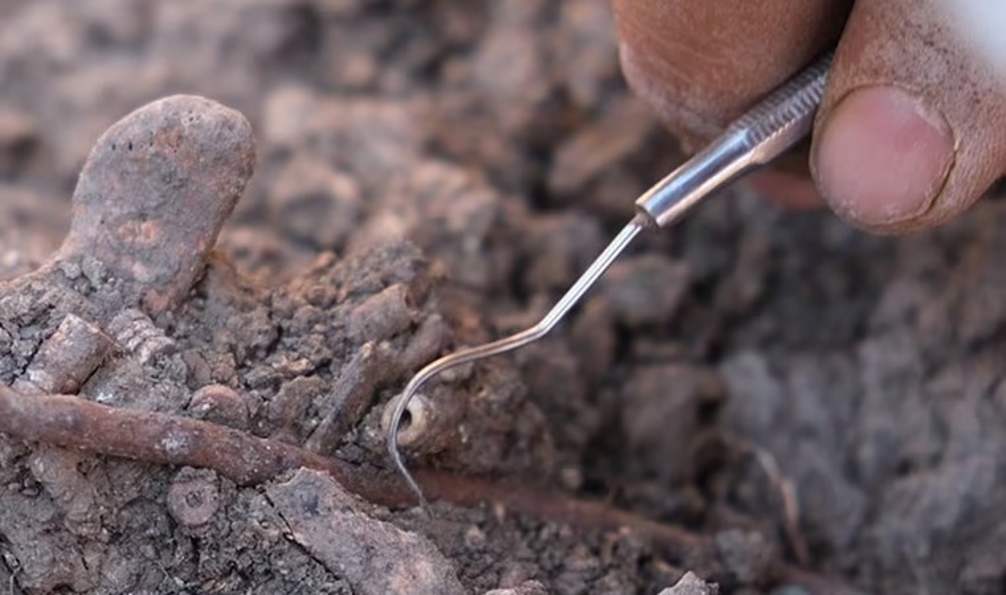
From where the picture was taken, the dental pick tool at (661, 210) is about 18.5 cm away.
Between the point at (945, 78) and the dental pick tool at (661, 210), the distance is 2.9 cm.
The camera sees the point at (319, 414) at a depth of 17.7 cm.
